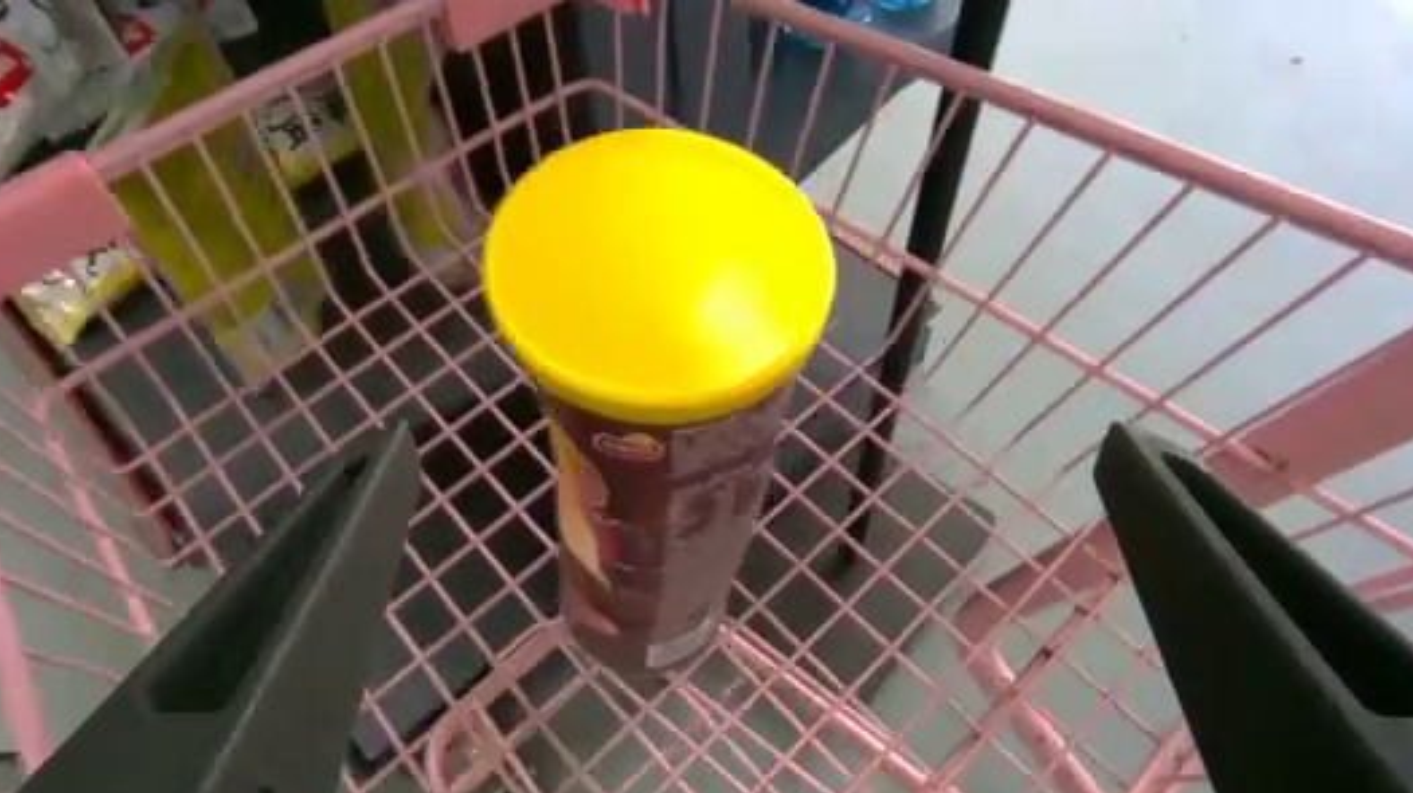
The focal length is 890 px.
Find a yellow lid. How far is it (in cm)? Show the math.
Pixel: (662, 270)
Edges: (487, 276), (834, 276)
Size in pixels = 834 - 487 = 347 px
Actual size ≈ 7.4 cm
Depth = focal length × actual size / size in pixels = 890 × 7.4 / 347 = 19.0 cm
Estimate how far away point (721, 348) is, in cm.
18.2
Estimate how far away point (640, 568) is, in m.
0.26
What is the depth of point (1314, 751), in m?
0.08
